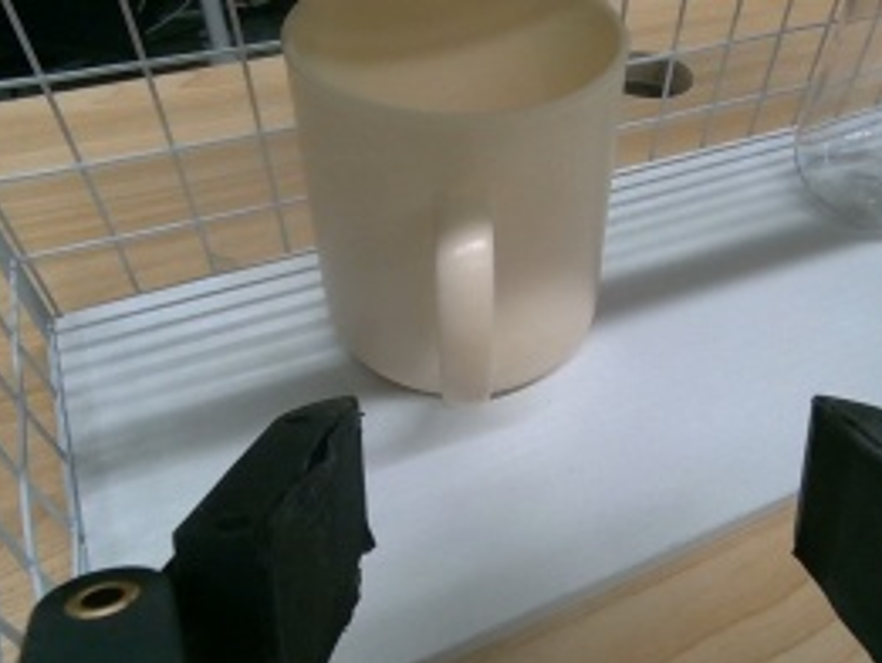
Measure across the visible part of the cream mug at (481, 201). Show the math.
Physical span ≈ 7.4 cm
Opposite edges: (309, 201), (606, 201)
Apparent span = 606 - 309 = 297 px
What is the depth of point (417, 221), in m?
0.165
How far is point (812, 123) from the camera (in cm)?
27.0
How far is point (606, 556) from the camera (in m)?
0.189
